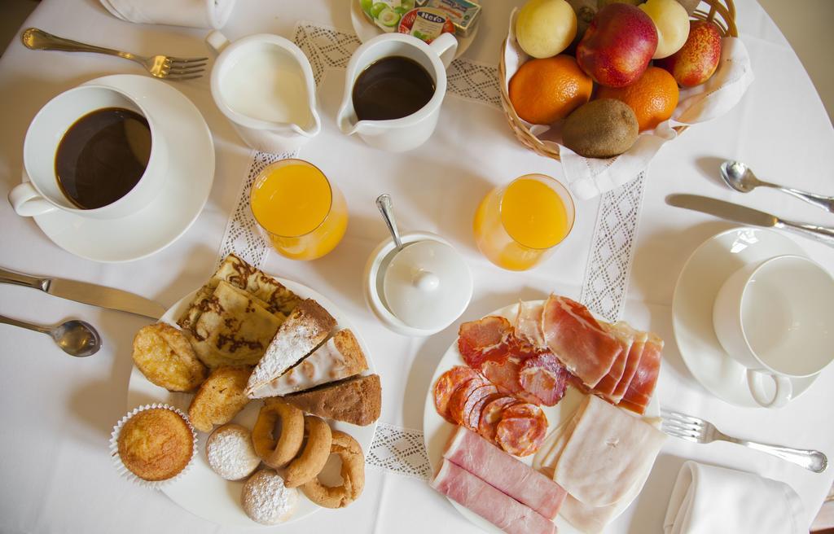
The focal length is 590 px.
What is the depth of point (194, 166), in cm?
52.4
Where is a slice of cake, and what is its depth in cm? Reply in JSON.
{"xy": [319, 366], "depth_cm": 49.1}
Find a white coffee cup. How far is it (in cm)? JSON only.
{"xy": [48, 146], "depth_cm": 47.9}
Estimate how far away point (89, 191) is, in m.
0.49
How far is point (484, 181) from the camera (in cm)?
56.0
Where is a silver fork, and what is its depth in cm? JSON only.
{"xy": [148, 63], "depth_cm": 55.1}
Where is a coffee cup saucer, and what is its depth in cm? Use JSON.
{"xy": [168, 199], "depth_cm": 51.9}
